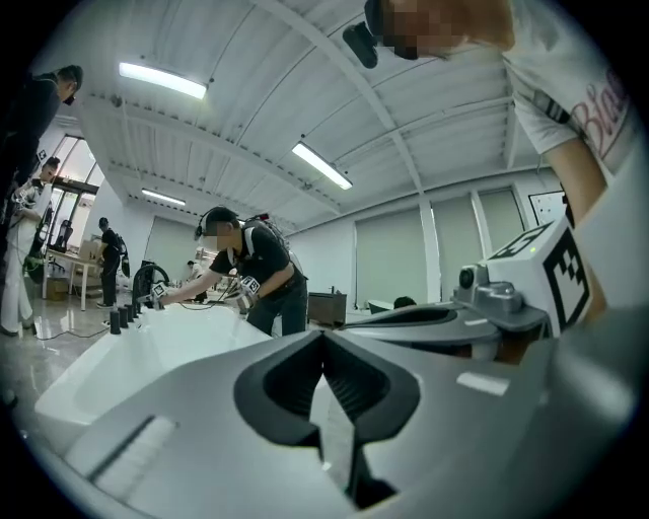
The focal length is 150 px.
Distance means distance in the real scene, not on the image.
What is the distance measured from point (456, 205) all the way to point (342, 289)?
2.790 metres

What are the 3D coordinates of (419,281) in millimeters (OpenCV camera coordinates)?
(1705, 399, 2460)

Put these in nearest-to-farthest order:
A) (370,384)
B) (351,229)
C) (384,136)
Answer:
(370,384) < (384,136) < (351,229)

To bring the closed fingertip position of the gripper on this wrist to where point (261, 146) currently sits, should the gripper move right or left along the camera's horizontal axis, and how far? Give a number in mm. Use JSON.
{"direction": "left", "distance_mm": 913}

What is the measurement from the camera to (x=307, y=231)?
4.351 meters

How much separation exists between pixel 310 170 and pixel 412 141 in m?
1.617

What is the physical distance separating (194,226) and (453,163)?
641.6 cm

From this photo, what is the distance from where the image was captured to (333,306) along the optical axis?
294.5 centimetres

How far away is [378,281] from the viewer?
2.978 meters

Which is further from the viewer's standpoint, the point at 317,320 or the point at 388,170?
the point at 317,320

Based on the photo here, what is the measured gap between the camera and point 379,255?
303.4 cm

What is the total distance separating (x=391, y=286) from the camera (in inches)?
109.33

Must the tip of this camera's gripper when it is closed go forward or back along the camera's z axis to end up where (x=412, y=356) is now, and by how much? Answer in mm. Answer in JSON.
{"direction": "back", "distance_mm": 38}

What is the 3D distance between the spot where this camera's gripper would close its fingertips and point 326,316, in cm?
313.8

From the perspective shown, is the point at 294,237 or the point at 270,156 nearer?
the point at 270,156

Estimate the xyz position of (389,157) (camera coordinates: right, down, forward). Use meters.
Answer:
(0.992, -1.519, 1.945)

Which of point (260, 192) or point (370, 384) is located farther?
point (260, 192)

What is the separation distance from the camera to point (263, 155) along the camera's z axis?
6.624 ft

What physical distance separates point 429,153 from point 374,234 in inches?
72.19

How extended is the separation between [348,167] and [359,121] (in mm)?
837

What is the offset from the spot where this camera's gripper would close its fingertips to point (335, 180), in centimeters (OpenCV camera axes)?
(16.8, -123.4, 205.5)

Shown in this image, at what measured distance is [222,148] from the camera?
1.617 m

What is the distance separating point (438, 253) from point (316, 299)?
2.456 m

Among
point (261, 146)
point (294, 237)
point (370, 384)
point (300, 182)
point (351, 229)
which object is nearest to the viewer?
point (370, 384)

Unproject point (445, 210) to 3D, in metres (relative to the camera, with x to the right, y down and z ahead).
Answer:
(2.168, -0.865, 2.236)

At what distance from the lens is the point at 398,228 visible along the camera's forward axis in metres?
2.848

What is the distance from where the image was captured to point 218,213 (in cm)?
69.3
